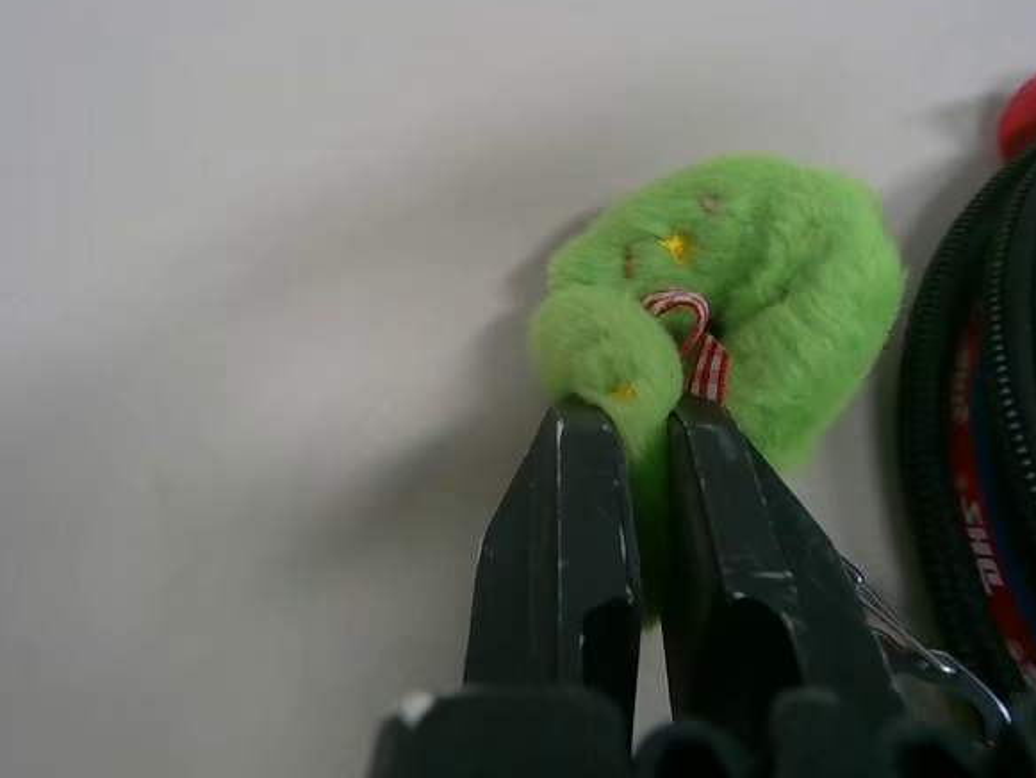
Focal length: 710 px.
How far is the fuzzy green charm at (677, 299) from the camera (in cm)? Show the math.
True span ≈ 4.7 cm
Opposite edges: (600, 215), (810, 443)
Apparent span = sqrt((810 - 600)^2 + (443 - 215)^2) = 310 px
Depth = focal length * true span / apparent span = 710 * 4.7 / 310 = 10.8 cm
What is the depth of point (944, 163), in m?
0.148
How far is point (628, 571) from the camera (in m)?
0.062
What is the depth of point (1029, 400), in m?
0.102
